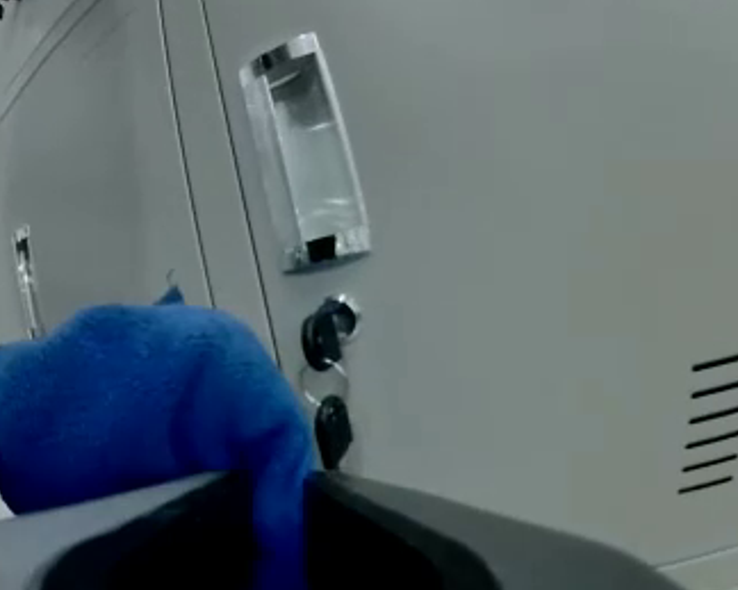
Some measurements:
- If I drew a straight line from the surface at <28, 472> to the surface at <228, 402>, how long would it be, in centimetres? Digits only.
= 5.9
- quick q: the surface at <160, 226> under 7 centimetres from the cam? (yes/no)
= no
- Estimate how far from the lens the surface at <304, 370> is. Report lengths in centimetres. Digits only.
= 15.7
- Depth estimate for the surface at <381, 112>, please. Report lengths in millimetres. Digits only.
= 136
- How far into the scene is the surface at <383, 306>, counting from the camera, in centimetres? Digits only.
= 14.5
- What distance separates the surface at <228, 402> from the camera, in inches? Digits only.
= 3.3
